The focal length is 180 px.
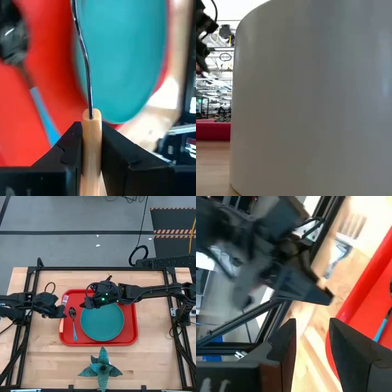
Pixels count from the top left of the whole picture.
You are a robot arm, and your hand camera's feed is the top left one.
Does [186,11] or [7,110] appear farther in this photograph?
[186,11]

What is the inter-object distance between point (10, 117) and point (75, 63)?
103 millimetres

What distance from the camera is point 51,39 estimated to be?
0.201 meters

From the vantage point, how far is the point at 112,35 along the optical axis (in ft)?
0.949

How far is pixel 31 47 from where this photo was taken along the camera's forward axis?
0.597 ft

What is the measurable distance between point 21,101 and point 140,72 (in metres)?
0.243

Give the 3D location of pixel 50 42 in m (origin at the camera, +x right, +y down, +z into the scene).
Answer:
(-0.056, -0.065, 0.201)

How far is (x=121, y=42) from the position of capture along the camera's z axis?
313mm

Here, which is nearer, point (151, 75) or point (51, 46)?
point (51, 46)

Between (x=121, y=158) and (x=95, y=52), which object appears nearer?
(x=121, y=158)

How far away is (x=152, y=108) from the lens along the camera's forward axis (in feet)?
1.625

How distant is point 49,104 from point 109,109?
4.38 inches

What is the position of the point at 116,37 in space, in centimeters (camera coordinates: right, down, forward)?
(3.0, -10.0, 29.9)

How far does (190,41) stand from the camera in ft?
2.017

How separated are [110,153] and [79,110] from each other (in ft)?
0.631

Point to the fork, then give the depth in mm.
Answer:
(92, 131), 83 mm

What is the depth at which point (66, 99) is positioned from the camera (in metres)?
0.239

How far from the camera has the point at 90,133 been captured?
3.28 inches
